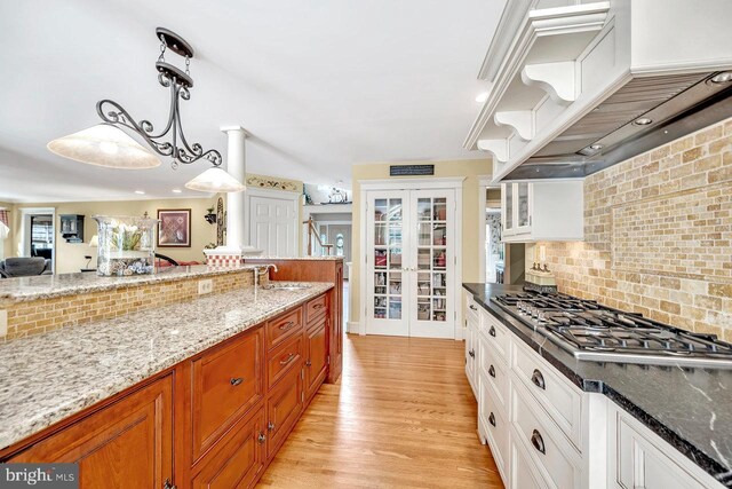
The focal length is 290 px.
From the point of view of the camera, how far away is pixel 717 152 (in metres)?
1.06

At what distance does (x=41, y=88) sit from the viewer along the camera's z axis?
89.5 inches

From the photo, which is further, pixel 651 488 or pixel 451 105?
pixel 451 105

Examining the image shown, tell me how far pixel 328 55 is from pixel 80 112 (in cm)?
254

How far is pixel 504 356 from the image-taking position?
1451 mm

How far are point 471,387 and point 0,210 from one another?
38.8ft

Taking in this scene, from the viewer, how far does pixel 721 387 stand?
2.38ft

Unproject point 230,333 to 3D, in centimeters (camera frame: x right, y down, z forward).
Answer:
(-53, 35, 114)

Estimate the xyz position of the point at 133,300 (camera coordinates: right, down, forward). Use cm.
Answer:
(-112, 27, 141)

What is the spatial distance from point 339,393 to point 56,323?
74.0 inches

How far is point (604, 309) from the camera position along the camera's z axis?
1553 mm

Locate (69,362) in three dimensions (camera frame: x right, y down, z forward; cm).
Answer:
(-82, 32, 80)

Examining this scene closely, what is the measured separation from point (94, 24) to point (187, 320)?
174cm

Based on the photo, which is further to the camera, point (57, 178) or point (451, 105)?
point (57, 178)

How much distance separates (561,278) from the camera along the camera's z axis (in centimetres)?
220

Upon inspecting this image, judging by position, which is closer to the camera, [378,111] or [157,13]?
[157,13]

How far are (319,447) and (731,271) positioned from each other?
2.07m

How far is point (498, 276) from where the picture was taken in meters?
6.69

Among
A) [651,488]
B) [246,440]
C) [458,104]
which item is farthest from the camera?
[458,104]

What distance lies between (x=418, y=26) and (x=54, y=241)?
10.8 metres

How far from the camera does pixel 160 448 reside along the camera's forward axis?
86 cm

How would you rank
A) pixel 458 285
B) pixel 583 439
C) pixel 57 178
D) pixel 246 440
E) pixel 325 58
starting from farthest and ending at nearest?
pixel 57 178 → pixel 458 285 → pixel 325 58 → pixel 246 440 → pixel 583 439

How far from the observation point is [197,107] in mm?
2561
